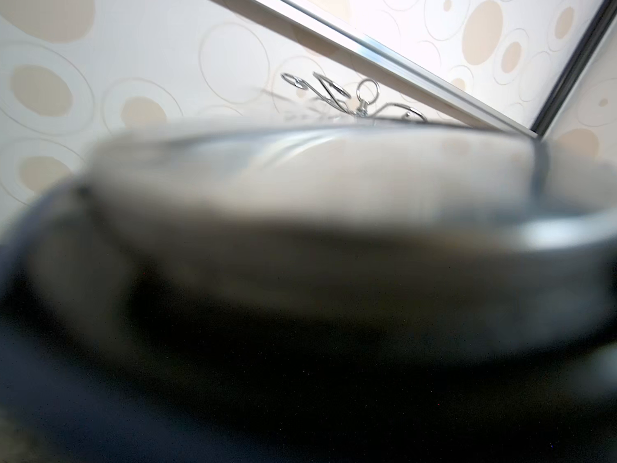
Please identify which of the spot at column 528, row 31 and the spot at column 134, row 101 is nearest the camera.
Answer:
spot at column 134, row 101
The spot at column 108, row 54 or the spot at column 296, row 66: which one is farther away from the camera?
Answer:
spot at column 296, row 66
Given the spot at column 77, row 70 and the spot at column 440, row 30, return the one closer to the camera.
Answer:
spot at column 77, row 70
